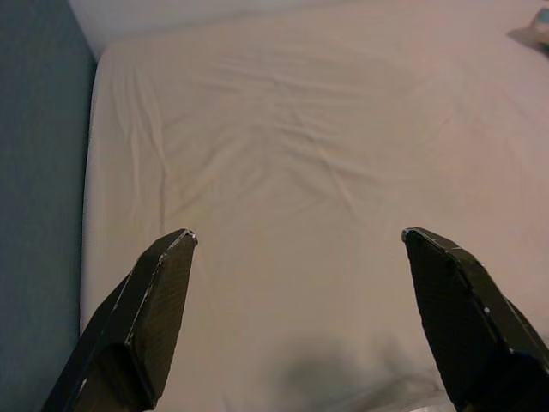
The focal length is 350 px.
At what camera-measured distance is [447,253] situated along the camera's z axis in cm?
8.6

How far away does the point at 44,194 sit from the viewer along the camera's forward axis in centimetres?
42.9

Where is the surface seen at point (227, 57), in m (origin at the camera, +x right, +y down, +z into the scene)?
(-0.109, -0.325, 0.773)

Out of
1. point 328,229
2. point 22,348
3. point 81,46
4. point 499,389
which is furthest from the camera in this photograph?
point 81,46

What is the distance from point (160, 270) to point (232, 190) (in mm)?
455

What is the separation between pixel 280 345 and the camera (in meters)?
0.403

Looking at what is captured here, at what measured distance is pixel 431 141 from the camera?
0.583 m

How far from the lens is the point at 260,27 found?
0.831 meters

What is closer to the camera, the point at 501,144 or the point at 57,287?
the point at 57,287

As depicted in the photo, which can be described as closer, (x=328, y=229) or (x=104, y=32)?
(x=328, y=229)

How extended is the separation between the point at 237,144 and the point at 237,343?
0.323 meters

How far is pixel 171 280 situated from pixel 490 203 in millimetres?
537

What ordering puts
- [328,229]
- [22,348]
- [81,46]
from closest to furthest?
[22,348], [328,229], [81,46]

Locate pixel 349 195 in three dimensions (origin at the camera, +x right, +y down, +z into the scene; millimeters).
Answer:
(107, -14, 521)

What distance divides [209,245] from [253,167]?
15.2 centimetres

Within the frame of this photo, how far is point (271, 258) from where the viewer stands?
1.527 feet

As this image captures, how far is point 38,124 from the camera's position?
0.453 meters

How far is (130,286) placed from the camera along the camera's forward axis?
0.077 meters

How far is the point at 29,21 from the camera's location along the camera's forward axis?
497mm

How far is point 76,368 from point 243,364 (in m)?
0.363

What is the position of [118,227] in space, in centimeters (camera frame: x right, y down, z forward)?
(-22.4, 3.3, 49.5)

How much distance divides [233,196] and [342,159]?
7.25 inches

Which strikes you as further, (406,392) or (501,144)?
(501,144)
